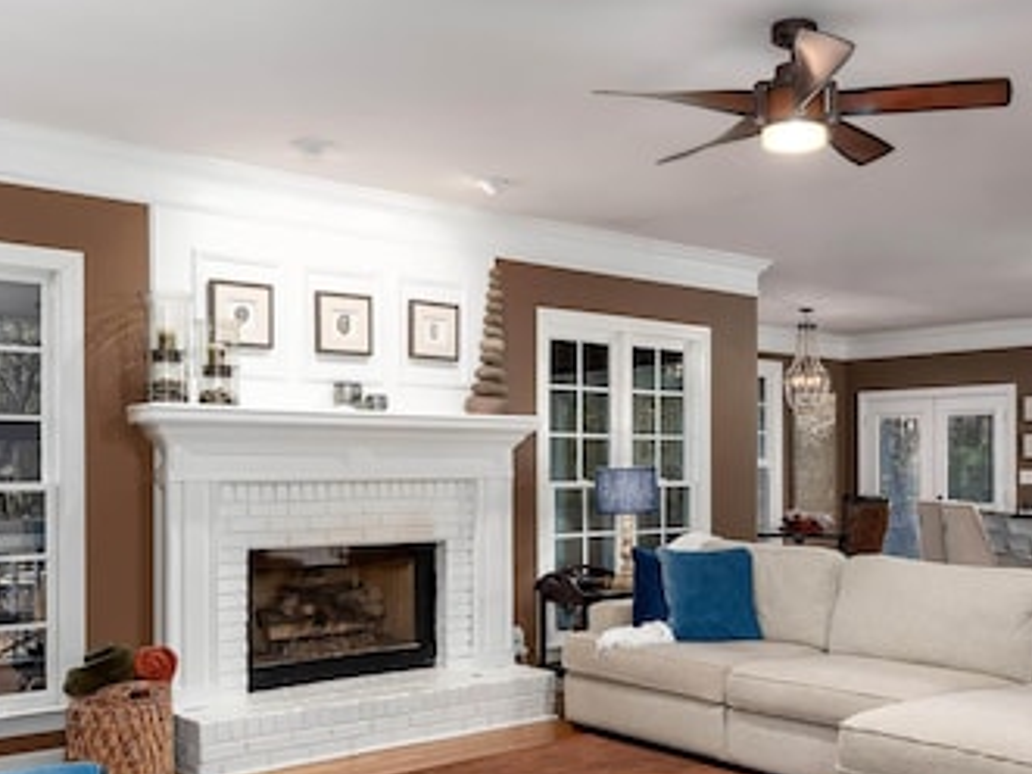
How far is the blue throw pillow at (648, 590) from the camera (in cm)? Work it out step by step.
Edges: (644, 546), (650, 622)
Real size ~ 37.6 cm
Apparent size = sqrt((650 - 644)**2 + (622 - 546)**2) = 76 px
Focal length ~ 1190 px
Distance from the camera = focal length * real size / apparent size = 1190 * 37.6 / 76 = 588.7 cm
